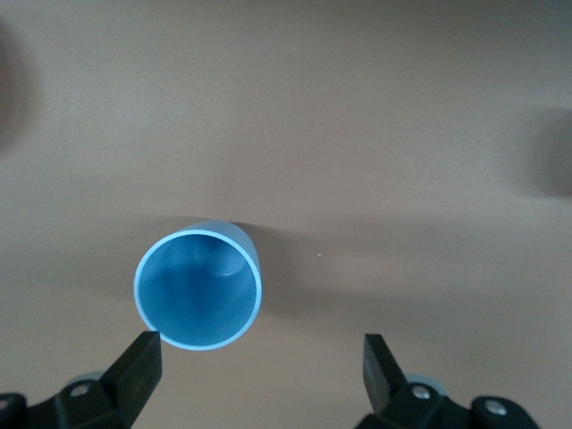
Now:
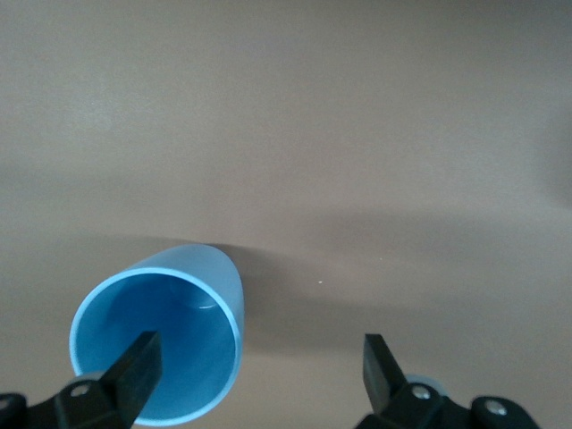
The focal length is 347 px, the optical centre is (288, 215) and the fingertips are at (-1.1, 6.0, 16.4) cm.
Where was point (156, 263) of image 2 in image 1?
[193, 228]
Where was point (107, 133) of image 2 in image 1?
[145, 130]
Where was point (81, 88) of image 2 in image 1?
[125, 93]
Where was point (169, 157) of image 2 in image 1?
[196, 150]
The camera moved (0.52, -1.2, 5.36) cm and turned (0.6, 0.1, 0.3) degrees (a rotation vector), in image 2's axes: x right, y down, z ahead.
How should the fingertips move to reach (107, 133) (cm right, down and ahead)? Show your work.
Match in image 1: (145, 130)
Lens distortion: small
Corrected for the turn = (145, 130) rotated by (-0.6, -0.1, -0.3) degrees = (144, 135)
Shift in x = 144 - 107 = 37 px
Pixels from centre = 144 - 288 = -144 px
Depth = (focal length * move right - pixels from centre * move ahead) / shift = (347 * 0.52 - (-144) * 5.36) / 37 = (180.44 - (-771.84)) / 37 = 952.28 / 37 = 25.7 cm
Right of the camera: about -13.5 cm
Down from the camera: about -6.2 cm
From the fingertips = (right, down, depth) - fingertips = (-13.5, -6.2, 25.7) - (-1.1, 6.0, 16.4) = (-12.4, -12.2, 9.3) cm
Between the fingers? no
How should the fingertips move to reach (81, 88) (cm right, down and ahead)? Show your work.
Match in image 1: (125, 93)
Lens distortion: small
Corrected for the turn = (125, 93) rotated by (-0.6, -0.1, -0.3) degrees = (124, 98)
Shift in x = 124 - 81 = 43 px
Pixels from centre = 124 - 288 = -164 px
Depth = (focal length * move right - pixels from centre * move ahead) / shift = (347 * 0.52 - (-164) * 5.36) / 43 = (180.44 - (-879.04)) / 43 = 1059.48 / 43 = 24.6 cm
Right of the camera: about -14.8 cm
Down from the camera: about -9.2 cm
From the fingertips = (right, down, depth) - fingertips = (-14.8, -9.2, 24.6) - (-1.1, 6.0, 16.4) = (-13.7, -15.2, 8.2) cm
Between the fingers? no
